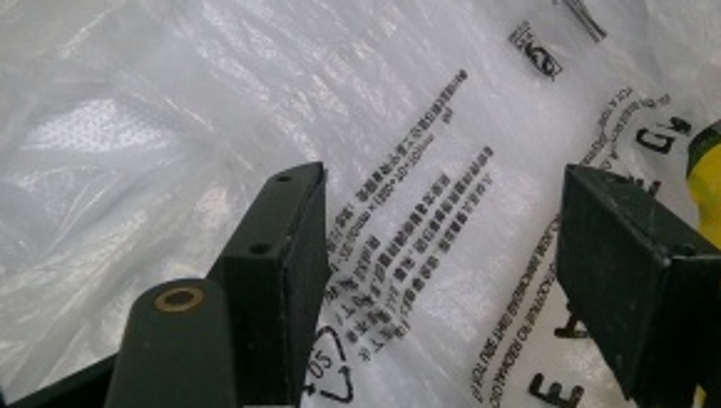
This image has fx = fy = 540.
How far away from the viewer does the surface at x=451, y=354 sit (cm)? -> 14 cm
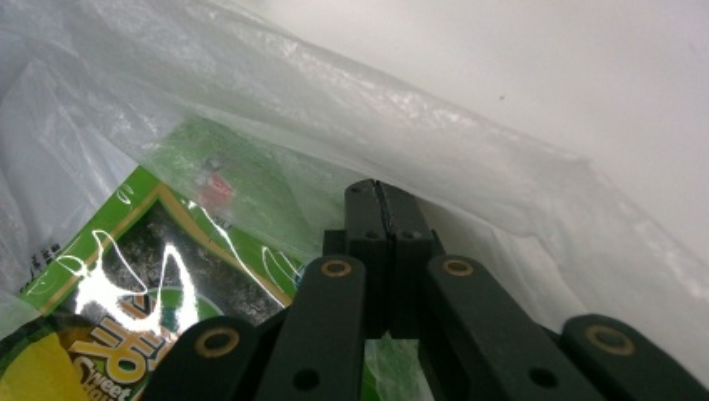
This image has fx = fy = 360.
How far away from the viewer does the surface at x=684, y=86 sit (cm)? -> 11 cm
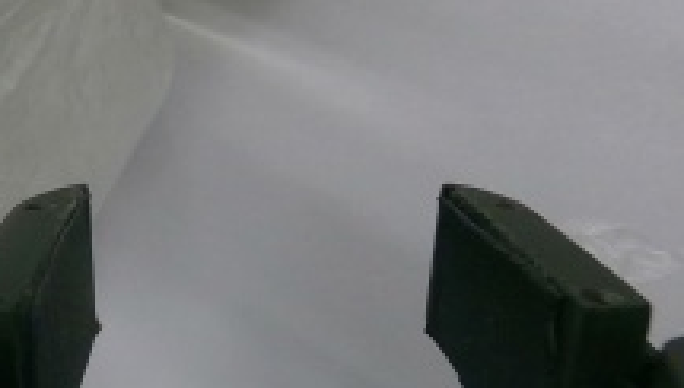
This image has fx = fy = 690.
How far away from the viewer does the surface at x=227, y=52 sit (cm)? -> 20 cm
